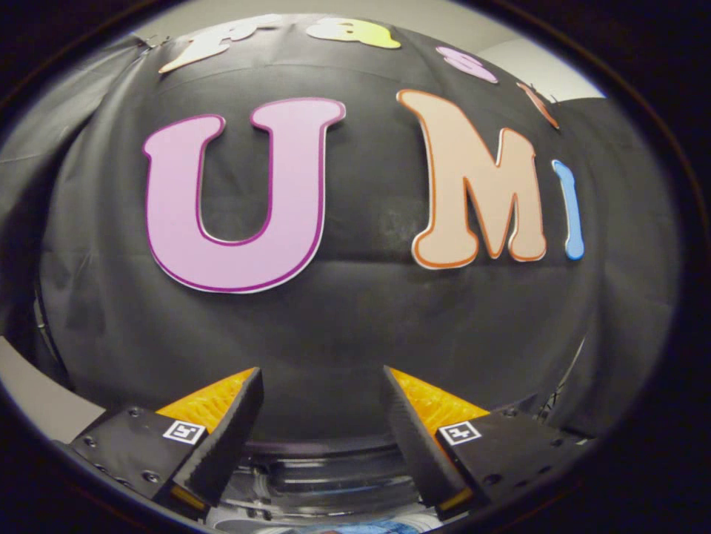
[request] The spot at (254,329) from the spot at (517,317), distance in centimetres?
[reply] 43.1 centimeters
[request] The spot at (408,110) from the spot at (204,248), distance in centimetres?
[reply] 35.1 centimeters
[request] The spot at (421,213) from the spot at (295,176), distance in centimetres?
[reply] 16.0 centimeters
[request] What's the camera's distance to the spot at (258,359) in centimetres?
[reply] 28.7 centimeters
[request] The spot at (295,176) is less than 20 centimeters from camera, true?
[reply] nope
